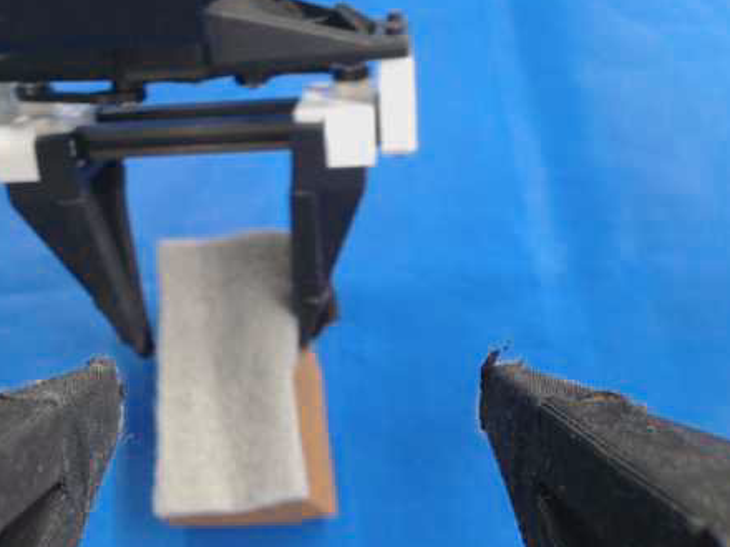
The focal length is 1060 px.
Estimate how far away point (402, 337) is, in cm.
40.5
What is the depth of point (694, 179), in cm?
42.1
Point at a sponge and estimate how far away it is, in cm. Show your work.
Position in the image: (244, 456)
Edge pixels: (157, 381), (320, 376)
Span in pixels = √((320 − 157)² + (381 − 376)²) = 163 px
Real span ≈ 5.5 cm
Distance from the camera = focal length × real span ÷ span in pixels = 1060 × 5.5 ÷ 163 = 35.8 cm
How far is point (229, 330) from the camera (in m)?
0.35
